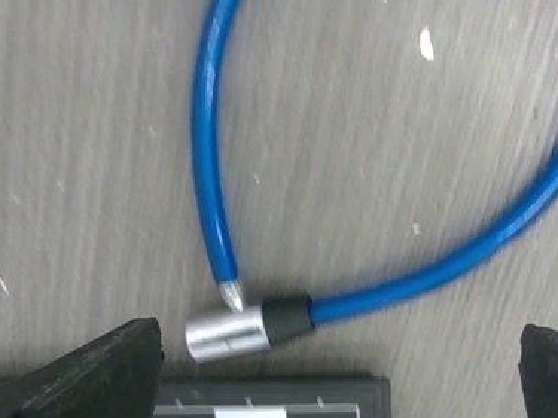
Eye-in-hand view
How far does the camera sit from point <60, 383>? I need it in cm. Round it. About 11 cm.
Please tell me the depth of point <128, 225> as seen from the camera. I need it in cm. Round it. About 32 cm.
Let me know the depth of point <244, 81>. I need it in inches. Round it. About 12 in.
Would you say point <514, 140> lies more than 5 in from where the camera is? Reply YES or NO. YES.
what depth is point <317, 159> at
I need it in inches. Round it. About 12 in.
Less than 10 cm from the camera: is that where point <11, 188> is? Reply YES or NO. NO.
